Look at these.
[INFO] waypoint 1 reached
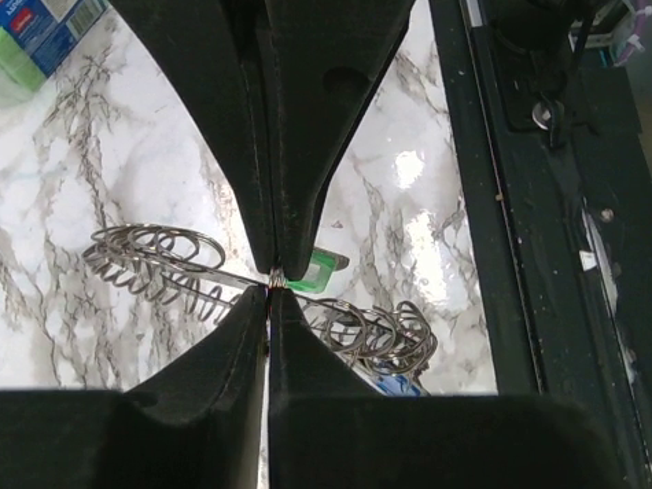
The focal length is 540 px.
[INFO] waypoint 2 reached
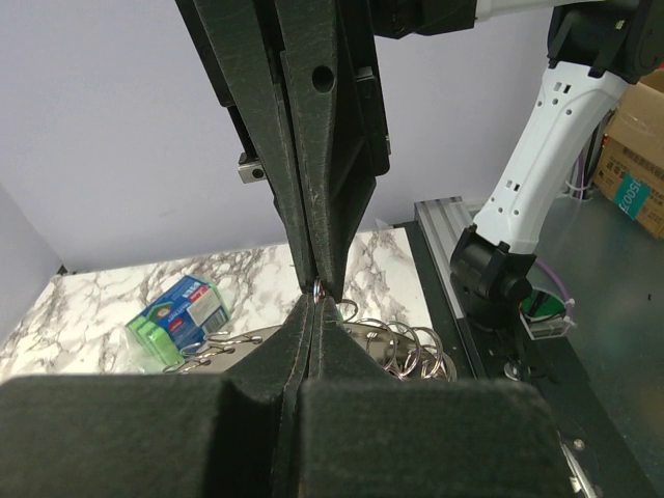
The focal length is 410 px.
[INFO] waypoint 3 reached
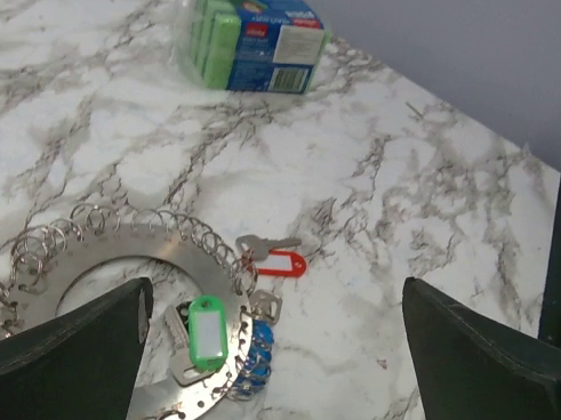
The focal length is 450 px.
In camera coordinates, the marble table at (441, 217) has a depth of 0.43 m.
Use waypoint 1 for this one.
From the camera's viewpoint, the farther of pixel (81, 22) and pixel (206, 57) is pixel (81, 22).
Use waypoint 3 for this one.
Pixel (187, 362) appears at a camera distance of 0.26 m.
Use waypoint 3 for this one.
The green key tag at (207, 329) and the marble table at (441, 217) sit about 0.27 m from each other.
